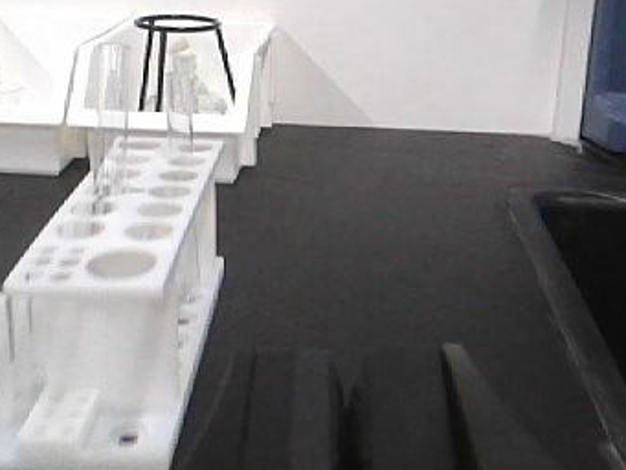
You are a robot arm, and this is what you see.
The camera's distance to the spot at (478, 133) comes out to 1002 mm.
Looking through the camera, the spot at (362, 134) is about 983 mm away.
Seen from the camera, the spot at (257, 76) lies at a depth of 872 mm.
Between the spot at (15, 215) and the spot at (456, 309), the one more in the foreground is the spot at (456, 309).
Looking at the spot at (256, 327) and the spot at (246, 360), what sits nearer the lens is the spot at (246, 360).
